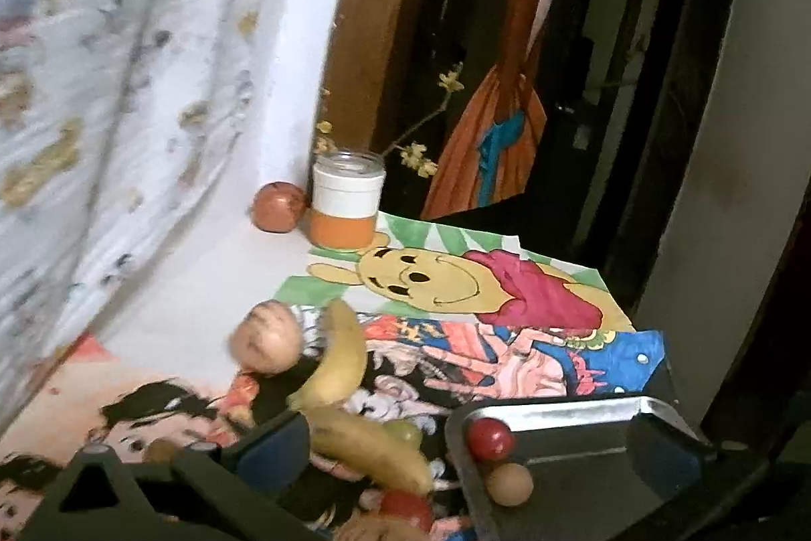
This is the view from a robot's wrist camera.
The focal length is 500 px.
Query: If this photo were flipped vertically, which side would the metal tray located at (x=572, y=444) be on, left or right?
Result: Right
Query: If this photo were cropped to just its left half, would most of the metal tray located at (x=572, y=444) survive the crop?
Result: No
